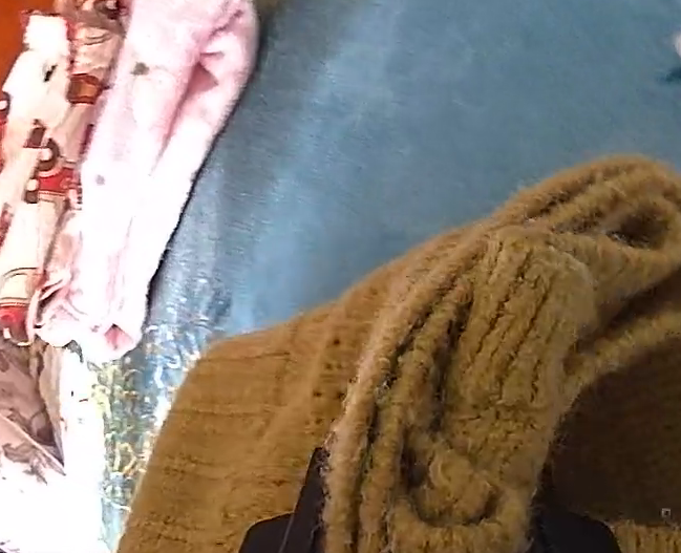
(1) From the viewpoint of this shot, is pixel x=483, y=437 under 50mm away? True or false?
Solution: false
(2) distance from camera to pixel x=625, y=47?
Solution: 228mm
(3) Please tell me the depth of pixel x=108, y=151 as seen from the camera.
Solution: 414mm
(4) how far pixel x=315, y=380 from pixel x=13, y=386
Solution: 656mm
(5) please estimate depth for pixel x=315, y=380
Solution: 142mm
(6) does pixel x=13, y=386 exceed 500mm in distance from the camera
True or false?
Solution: true
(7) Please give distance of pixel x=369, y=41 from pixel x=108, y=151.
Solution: 192mm
